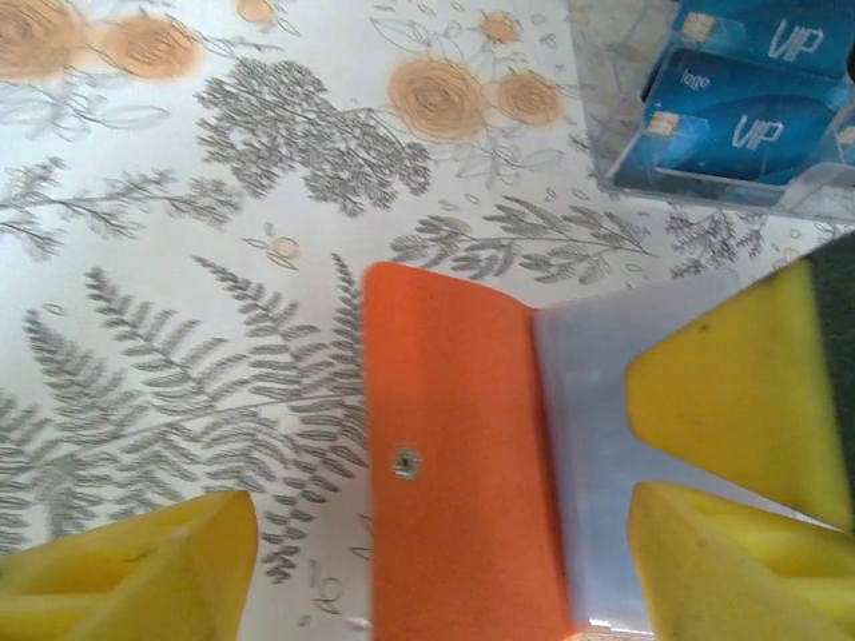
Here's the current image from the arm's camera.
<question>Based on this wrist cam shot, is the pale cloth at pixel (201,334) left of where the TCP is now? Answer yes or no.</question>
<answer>yes</answer>
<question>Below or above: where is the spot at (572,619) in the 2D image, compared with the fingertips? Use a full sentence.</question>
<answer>In the 2D image, the spot at (572,619) is below the fingertips.</answer>
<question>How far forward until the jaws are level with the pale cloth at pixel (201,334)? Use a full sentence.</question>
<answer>For the fingertips to be even with the pale cloth at pixel (201,334), the arm must advance 0.070 m.</answer>
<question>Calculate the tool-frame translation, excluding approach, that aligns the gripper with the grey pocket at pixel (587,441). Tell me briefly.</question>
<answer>Move 0.044 m right and 0.028 m down.</answer>
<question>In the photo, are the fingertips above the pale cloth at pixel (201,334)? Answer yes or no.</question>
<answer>No.</answer>
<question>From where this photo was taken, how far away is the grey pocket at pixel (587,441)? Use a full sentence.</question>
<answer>The camera is separated from the grey pocket at pixel (587,441) by 0.155 m.</answer>
